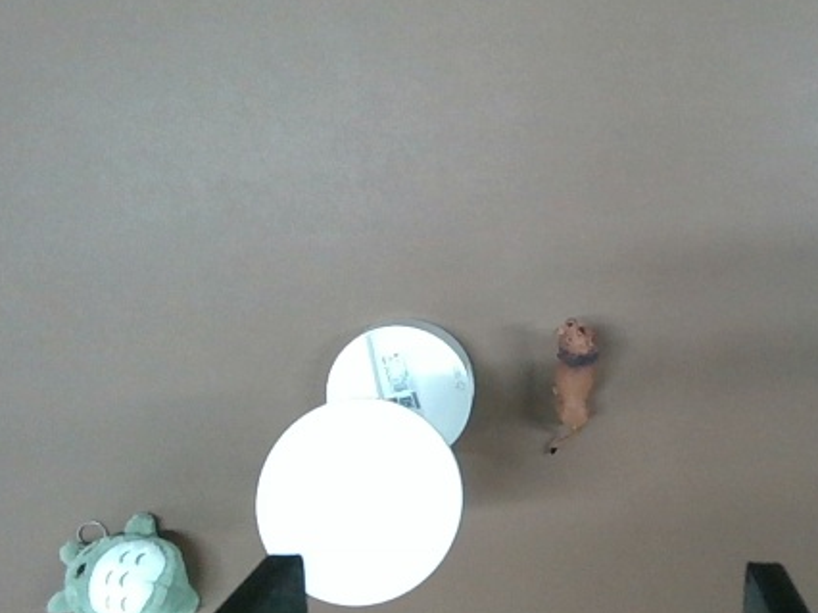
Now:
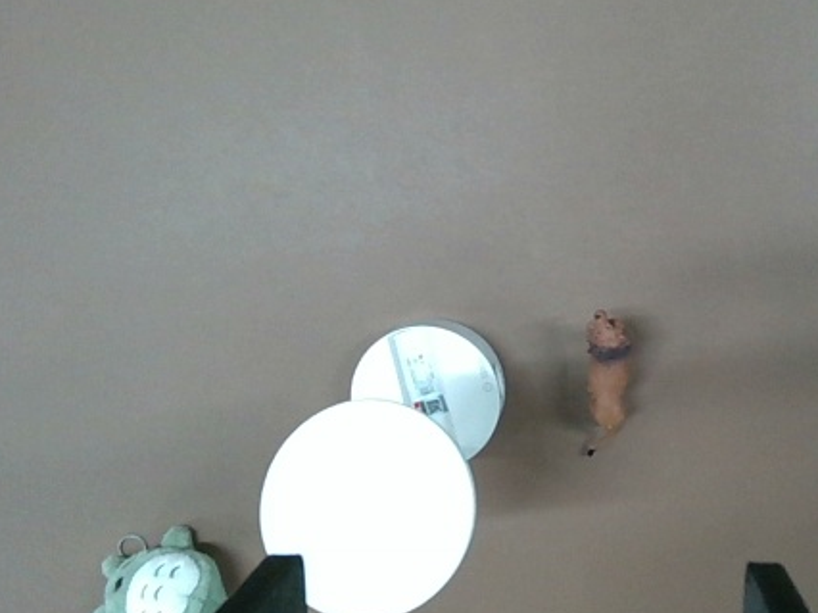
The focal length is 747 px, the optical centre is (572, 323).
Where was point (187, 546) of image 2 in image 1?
[151, 533]
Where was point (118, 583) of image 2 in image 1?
[79, 569]
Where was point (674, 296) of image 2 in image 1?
[638, 307]
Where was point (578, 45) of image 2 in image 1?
[560, 66]
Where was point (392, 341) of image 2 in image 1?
[369, 339]
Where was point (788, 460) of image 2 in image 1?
[735, 461]
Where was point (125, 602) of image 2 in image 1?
[88, 588]
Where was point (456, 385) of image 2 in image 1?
[429, 383]
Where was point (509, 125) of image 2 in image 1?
[490, 138]
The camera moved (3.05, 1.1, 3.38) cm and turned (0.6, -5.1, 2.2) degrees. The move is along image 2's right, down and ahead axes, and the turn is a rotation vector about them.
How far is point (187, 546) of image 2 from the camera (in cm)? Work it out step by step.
Same point in image 1: (151, 533)
Lens distortion: small
With the camera's turn undone = (151, 533) rotated by (-0.6, 5.1, -2.2) degrees = (242, 546)
Parallax in x = 242 - 187 = 55 px
Pixels from centre = 242 - 572 = -330 px
Depth = (focal length · move right - pixels from centre · move ahead) / parallax = (747 · 3.05 - (-330) · 3.38) / 55 = (2278.35 - (-1115.4)) / 55 = 3393.75 / 55 = 61.7 cm
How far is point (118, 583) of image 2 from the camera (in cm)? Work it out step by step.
Same point in image 1: (79, 569)
Lens distortion: small
With the camera's turn undone = (79, 569) rotated by (-0.6, 5.1, -2.2) degrees = (177, 581)
Parallax in x = 177 - 118 = 59 px
Pixels from centre = 177 - 572 = -395 px
Depth = (focal length · move right - pixels from centre · move ahead) / parallax = (747 · 3.05 - (-395) · 3.38) / 59 = (2278.35 - (-1335.1)) / 59 = 3613.45 / 59 = 61.2 cm
